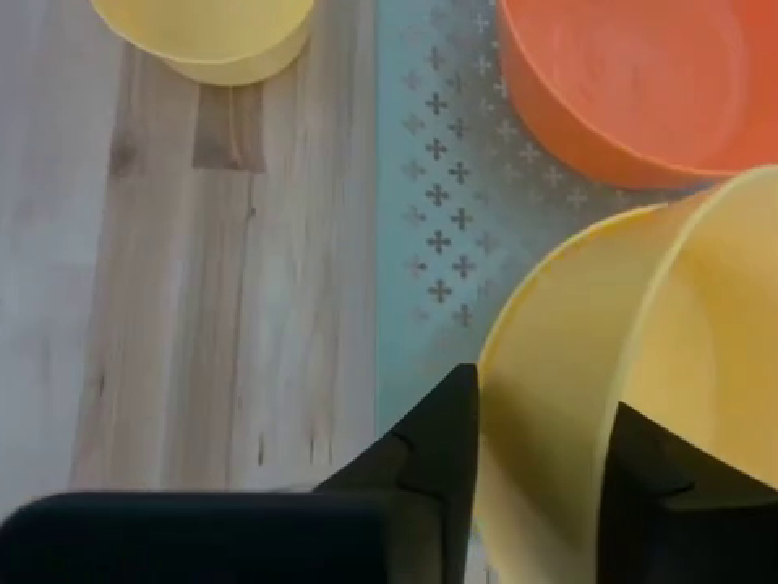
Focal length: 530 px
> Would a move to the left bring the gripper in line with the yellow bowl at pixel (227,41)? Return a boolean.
True
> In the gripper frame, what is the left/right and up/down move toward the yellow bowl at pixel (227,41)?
The gripper should go 14.9cm left and 8.9cm up.
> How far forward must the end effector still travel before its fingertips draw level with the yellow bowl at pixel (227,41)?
Around 24.4cm to go.
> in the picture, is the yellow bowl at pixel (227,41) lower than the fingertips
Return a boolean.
False.
